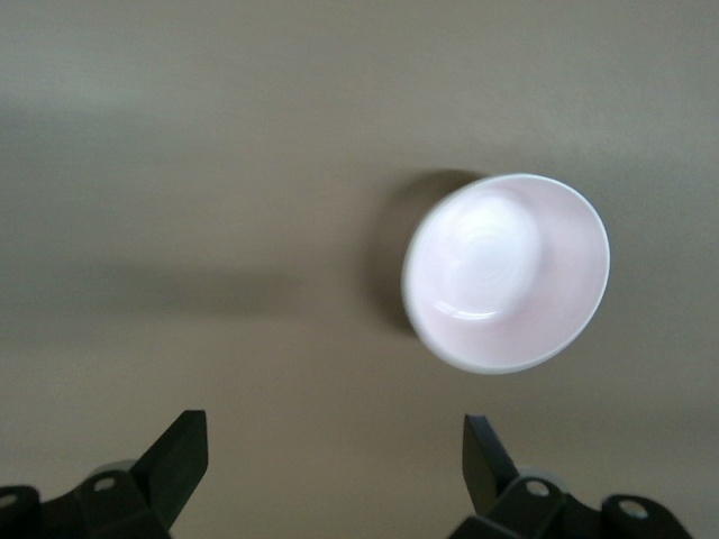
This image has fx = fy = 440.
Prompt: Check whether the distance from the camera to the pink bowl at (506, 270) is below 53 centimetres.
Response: Yes

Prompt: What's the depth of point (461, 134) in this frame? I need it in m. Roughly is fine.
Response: Somewhere near 0.27 metres.

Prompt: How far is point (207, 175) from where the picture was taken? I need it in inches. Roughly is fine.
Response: About 10 inches from the camera.

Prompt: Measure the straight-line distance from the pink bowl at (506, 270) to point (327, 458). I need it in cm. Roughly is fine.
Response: roughly 19 centimetres

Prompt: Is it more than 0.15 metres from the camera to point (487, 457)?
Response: No

